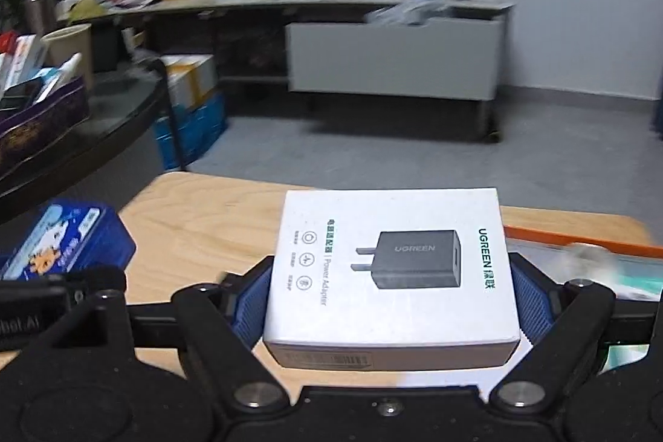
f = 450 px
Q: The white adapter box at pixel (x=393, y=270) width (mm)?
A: Maybe 68 mm.
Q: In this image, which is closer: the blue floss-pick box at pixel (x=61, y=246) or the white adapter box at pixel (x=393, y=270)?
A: It looks like the white adapter box is nearer.
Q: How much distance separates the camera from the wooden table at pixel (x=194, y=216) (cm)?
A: About 46.0 cm from the camera.
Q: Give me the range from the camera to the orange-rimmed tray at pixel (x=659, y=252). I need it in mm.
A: 340 mm, roughly.
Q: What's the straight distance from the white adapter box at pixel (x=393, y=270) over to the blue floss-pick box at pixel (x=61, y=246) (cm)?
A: The distance is about 15.9 cm.
